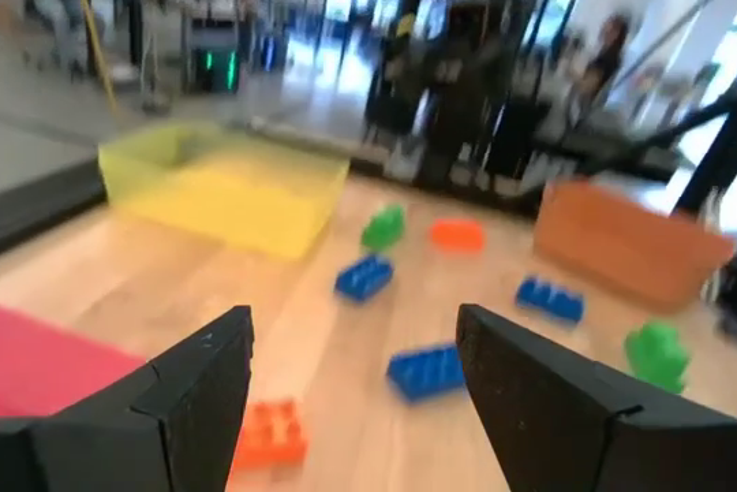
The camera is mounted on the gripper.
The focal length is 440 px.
Input: Would the orange block near column 272, row 442 need a longer hook than the green block near column 657, row 354 to pull it in to the camera?
Output: no
Input: If a flash went off at the camera, which object would its light reach first, the green block near column 657, row 354 or the orange block near column 272, row 442?
Output: the orange block
Input: Which of the gripper's sides, left or right, faces away from the green block near column 657, row 354 from the wrist camera's view?
Output: left
Input: If this photo were flipped upside down, would the orange block near column 272, row 442 appear above the green block near column 657, row 354?
Output: yes
Input: Would pushing the orange block near column 272, row 442 to the right, as seen from the camera, move it toward the green block near column 657, row 354?
Output: yes
Input: Judged from the camera's view, is the sentence 'the blue block near column 426, row 375 is not on the gripper's left' false or true?
Output: true
